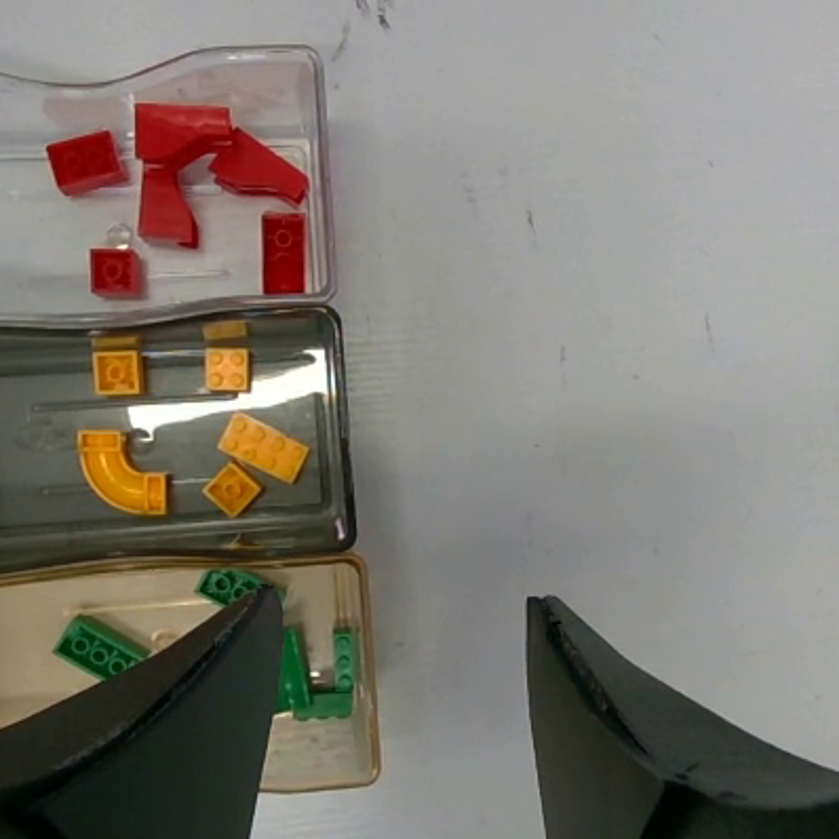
(1) If you covered the half of the photo that does show the red lego near <87, 163>, which half would stay visible, right or left?
Solution: right
(2) Suppose the robot spins its wrist half a turn around the camera's viewing axis. Would the orange lego near <251, 441> then appear left or right of the red lego near <87, 163>?
Solution: left
(3) If the right side of the image is trimmed away right up to the gripper, is the orange lego near <251, 441> removed?
Solution: no
